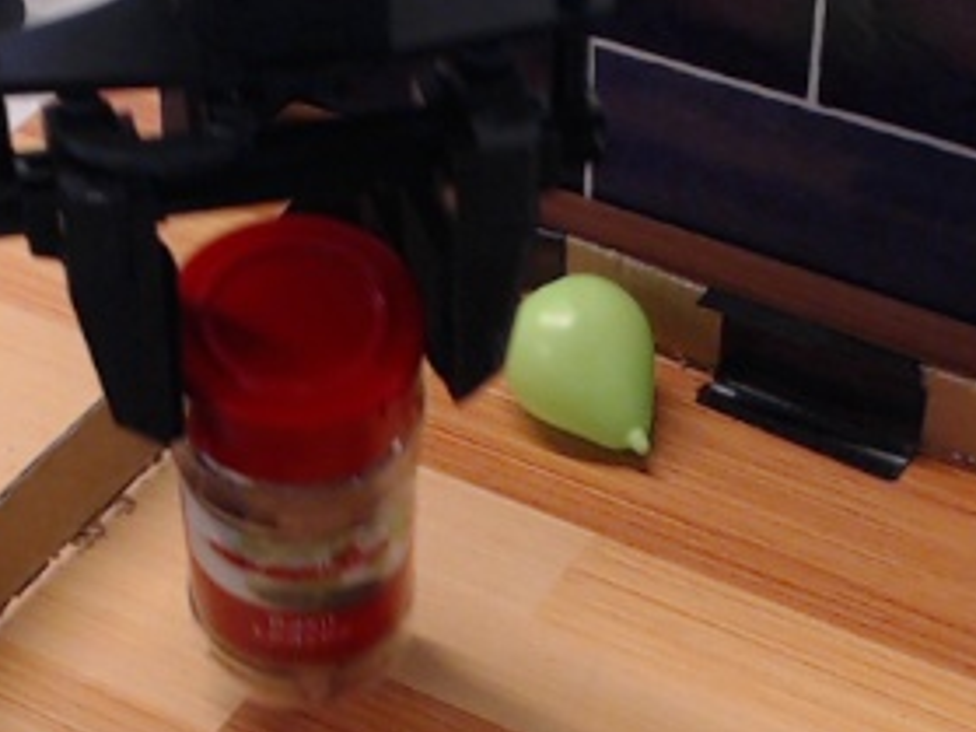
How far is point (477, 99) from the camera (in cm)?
33.8
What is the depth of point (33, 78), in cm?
31.5
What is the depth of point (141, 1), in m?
0.333
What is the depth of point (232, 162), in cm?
33.4
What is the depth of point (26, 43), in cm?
32.3
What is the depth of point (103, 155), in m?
0.325
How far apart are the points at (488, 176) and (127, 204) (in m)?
0.057
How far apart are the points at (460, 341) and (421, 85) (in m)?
0.042
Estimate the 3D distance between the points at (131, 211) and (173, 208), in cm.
1.3
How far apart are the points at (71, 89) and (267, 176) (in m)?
0.035
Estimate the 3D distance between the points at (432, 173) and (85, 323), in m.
0.061
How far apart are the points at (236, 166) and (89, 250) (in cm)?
2.7
